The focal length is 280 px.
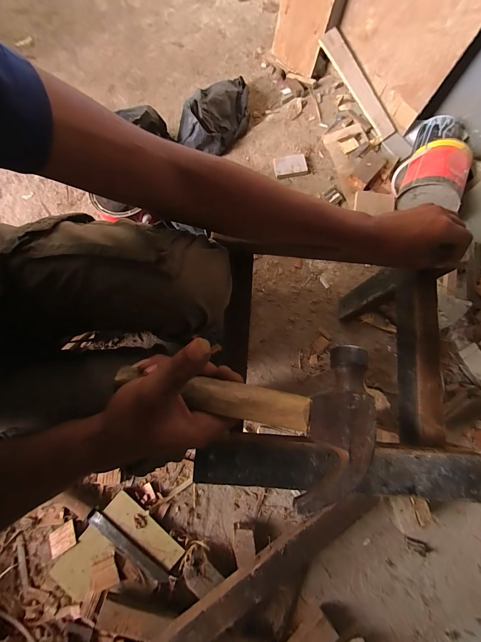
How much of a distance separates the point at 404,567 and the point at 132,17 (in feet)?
6.161

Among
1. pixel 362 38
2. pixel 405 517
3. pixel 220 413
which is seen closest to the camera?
pixel 220 413

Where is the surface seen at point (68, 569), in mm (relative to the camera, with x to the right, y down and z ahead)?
(-389, 562, 637)

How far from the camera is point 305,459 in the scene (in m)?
0.345

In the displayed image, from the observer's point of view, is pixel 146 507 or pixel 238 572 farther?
pixel 146 507

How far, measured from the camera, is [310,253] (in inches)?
16.03

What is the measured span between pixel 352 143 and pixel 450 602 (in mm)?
1236

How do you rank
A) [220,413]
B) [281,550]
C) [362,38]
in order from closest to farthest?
[220,413] → [281,550] → [362,38]

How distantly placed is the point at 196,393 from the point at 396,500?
673mm

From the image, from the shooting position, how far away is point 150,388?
0.673ft

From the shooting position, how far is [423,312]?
1.415 ft

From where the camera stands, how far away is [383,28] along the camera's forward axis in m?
0.776

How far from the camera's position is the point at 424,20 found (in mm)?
701

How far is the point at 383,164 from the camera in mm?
828

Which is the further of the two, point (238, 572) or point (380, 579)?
point (380, 579)

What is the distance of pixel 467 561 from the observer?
2.233ft

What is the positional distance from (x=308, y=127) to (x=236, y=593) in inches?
49.24

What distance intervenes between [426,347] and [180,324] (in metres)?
0.366

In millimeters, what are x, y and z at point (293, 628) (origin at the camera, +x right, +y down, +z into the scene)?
(121, 701, 642)

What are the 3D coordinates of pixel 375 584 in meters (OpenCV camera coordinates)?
(0.319, 0.619, 0.663)

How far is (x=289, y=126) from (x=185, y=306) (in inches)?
34.99

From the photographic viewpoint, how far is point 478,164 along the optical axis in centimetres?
77.9
